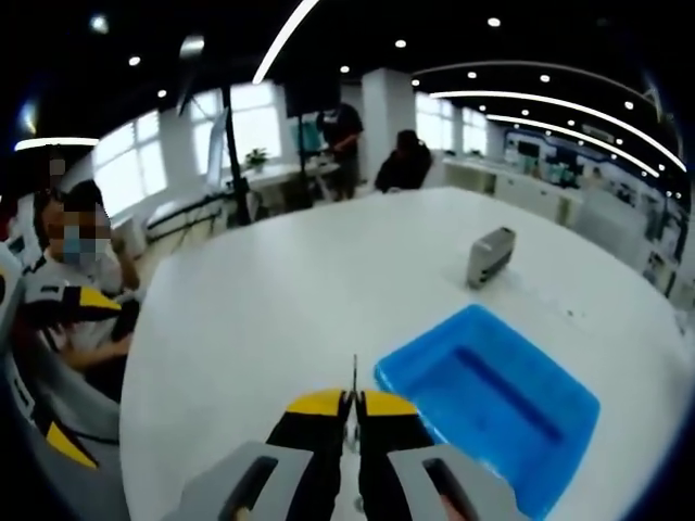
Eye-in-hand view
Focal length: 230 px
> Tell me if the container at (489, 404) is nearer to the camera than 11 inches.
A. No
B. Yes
B.
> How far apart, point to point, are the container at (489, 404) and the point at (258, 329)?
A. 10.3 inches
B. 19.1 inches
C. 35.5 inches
A.
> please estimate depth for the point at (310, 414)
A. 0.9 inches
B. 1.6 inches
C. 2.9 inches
C.
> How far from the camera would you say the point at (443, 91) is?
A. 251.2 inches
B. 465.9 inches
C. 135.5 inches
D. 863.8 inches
C.
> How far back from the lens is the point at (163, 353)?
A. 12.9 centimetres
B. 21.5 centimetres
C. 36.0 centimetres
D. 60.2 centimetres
B.
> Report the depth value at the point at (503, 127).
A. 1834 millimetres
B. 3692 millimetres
B.
